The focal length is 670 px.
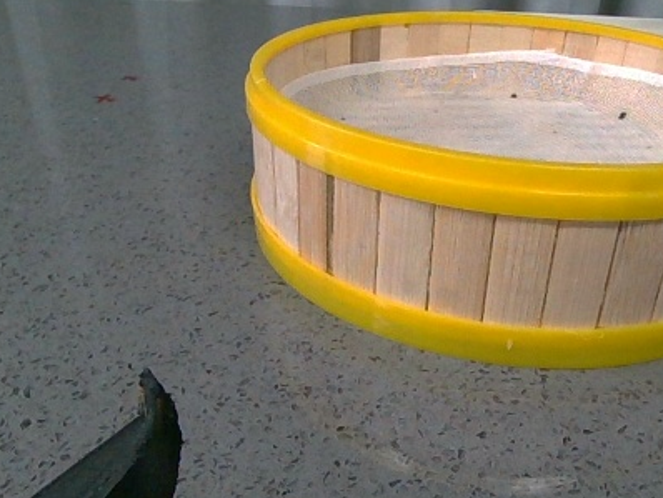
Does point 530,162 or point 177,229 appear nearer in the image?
point 530,162

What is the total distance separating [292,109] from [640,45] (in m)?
0.215

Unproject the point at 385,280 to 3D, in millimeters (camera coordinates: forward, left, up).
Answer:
(209, -17, -10)

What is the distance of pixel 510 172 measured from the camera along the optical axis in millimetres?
178

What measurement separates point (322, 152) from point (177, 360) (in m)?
0.079

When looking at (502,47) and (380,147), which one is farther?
(502,47)

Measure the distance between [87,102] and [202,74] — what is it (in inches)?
3.60

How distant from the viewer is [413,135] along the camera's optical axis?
0.316 metres

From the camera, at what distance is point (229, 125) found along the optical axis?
1.308ft

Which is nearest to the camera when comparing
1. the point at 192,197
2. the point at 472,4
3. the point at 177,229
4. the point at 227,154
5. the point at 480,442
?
the point at 480,442

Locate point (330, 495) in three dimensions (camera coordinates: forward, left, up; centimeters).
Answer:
(16.3, 0.0, -6.1)

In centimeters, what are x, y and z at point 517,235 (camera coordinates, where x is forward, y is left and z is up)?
(18.4, -5.2, 0.4)

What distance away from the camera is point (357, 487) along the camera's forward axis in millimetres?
165

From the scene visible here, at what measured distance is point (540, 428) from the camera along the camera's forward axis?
0.596 ft

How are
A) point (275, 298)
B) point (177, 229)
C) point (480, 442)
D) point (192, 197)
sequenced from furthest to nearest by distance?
point (192, 197)
point (177, 229)
point (275, 298)
point (480, 442)

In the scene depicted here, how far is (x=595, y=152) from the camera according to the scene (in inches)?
11.78

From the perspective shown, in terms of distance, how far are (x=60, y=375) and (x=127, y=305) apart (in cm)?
3.8

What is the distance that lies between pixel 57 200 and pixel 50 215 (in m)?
0.015

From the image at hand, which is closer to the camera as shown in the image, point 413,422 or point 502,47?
point 413,422

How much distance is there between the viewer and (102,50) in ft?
1.829

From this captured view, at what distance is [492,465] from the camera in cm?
17.0

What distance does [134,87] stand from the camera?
46.3cm

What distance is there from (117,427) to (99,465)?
0.109 meters
